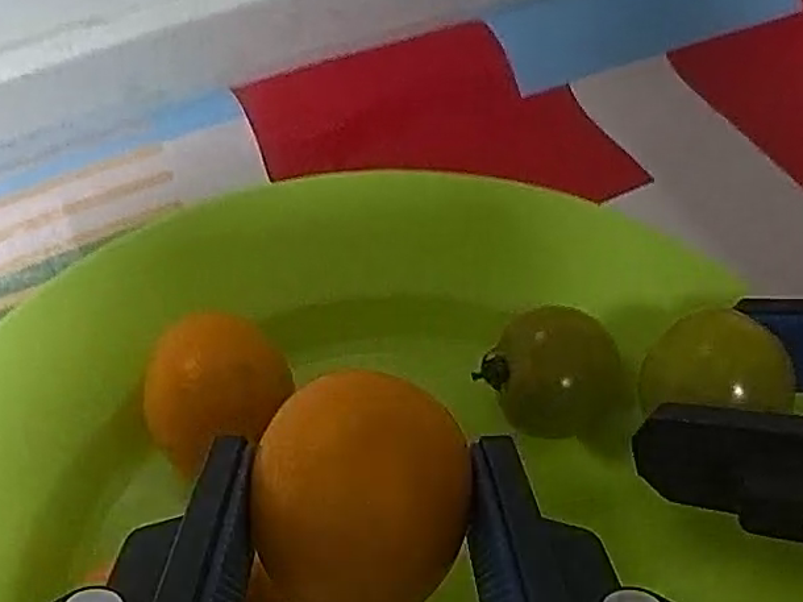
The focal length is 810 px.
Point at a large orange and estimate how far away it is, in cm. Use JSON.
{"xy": [358, 466], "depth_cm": 10.0}
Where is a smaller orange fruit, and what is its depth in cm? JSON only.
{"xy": [212, 378], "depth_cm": 15.2}
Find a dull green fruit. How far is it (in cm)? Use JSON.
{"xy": [556, 372], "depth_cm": 15.7}
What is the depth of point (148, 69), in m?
0.219
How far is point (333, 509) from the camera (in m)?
0.097
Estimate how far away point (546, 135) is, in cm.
24.3
